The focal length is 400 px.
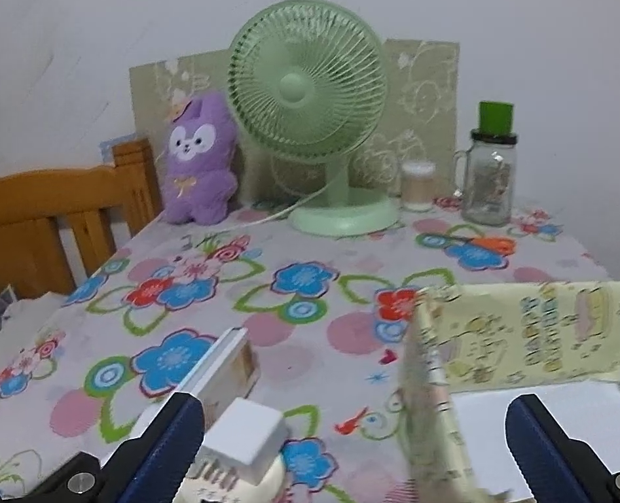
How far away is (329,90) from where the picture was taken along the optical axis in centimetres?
44.6

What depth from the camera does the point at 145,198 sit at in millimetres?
724

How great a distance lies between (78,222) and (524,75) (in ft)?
3.027

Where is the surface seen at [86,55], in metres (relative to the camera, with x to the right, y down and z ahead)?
(-0.455, -0.398, 0.652)

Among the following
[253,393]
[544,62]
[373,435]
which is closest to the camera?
[373,435]

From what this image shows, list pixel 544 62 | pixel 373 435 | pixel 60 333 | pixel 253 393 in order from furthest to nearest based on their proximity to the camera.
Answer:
pixel 544 62
pixel 60 333
pixel 253 393
pixel 373 435

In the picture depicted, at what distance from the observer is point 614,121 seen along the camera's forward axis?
1.903 feet

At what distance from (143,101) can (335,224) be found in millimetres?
452

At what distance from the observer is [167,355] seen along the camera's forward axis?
0.352 m

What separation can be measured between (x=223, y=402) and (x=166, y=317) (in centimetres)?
18.0

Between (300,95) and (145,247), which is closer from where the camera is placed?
(300,95)

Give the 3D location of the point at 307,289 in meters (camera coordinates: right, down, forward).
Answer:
(-0.003, 0.041, 0.439)

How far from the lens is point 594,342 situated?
23.4 centimetres

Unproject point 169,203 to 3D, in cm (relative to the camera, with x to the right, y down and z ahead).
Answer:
(-24.0, -8.5, 65.5)

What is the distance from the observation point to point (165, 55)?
0.647m

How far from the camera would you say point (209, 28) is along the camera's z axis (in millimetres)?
621

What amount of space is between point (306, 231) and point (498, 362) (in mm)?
381

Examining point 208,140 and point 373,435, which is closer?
point 373,435

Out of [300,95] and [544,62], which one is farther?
[544,62]

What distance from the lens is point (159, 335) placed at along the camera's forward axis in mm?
383

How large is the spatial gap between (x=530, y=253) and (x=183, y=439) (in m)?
0.506

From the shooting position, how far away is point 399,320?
372 millimetres

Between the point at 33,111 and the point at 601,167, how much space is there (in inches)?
46.88
